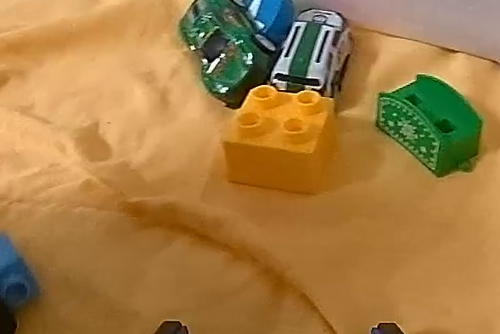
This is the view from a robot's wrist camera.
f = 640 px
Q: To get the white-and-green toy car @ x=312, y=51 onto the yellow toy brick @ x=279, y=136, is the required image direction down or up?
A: Down.
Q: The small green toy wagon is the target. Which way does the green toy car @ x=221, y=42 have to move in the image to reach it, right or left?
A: Right.
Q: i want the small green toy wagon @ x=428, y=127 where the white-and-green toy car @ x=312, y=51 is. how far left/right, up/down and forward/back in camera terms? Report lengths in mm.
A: 39 millimetres left, then 32 millimetres up, then 28 millimetres forward.
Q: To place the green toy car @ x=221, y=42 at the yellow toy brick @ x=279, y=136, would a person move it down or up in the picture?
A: Down.
